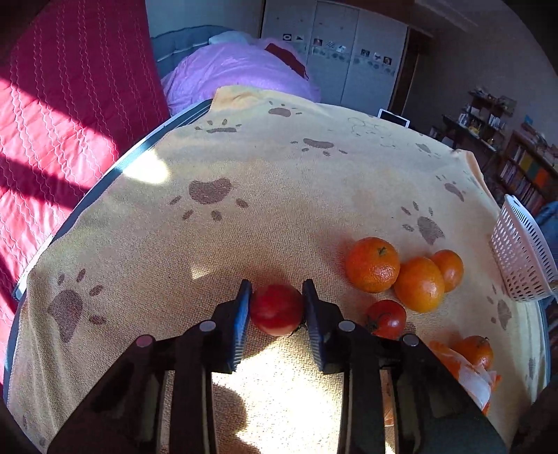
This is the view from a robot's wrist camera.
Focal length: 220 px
Operator: If this photo were rotated 90 degrees counterclockwise, would the smaller tomato at x=386, y=319 end up below or above the red tomato at x=277, y=309?
Robot: above
Operator: Reading this image like a line of Arabic text, which would you reach first, the red tomato at x=277, y=309 or the smaller tomato at x=386, y=319?
Robot: the smaller tomato
